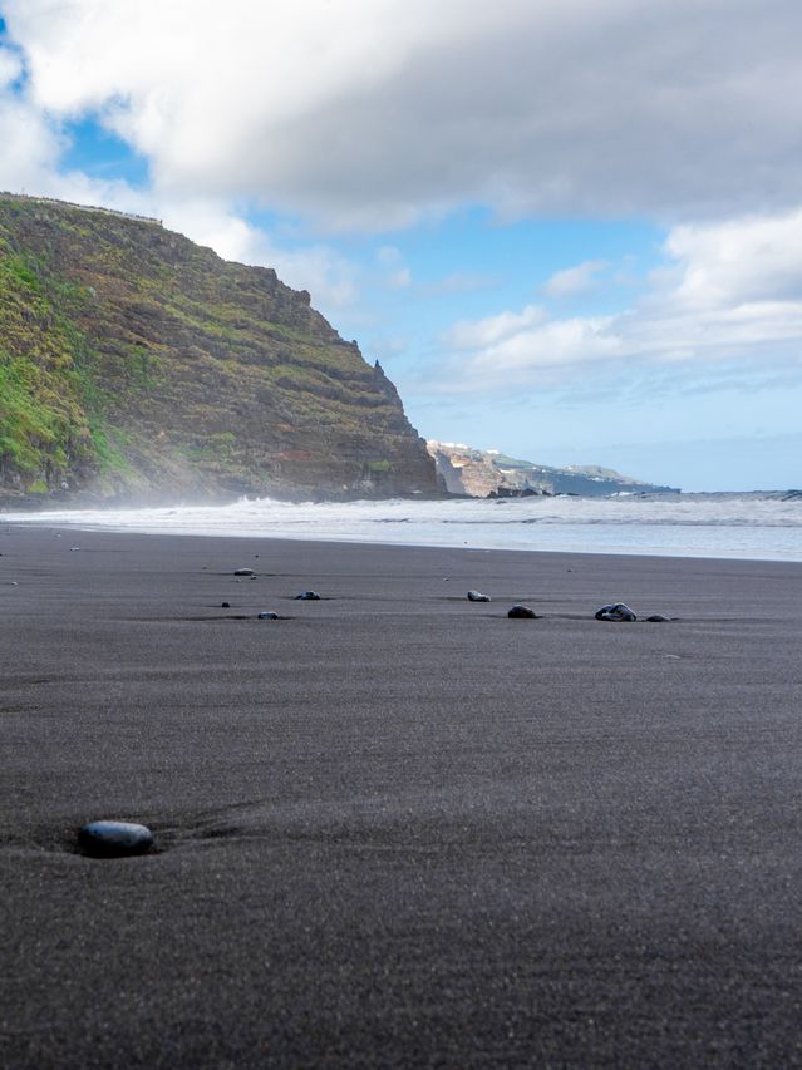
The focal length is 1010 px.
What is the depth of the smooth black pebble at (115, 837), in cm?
161.4
